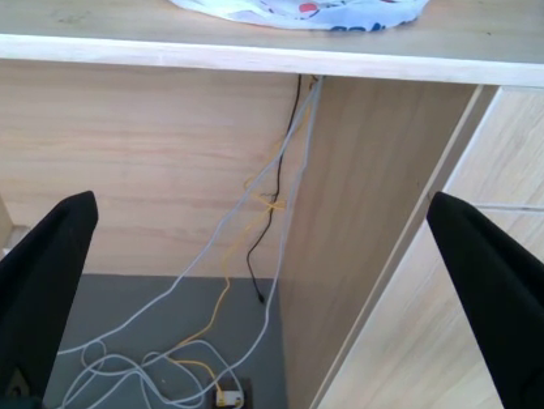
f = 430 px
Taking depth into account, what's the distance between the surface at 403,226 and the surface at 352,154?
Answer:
211 millimetres.
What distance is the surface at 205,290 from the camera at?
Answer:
1246 millimetres.
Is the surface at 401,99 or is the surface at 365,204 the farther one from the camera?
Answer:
The surface at 365,204.
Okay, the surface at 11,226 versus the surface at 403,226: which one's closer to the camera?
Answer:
The surface at 403,226.
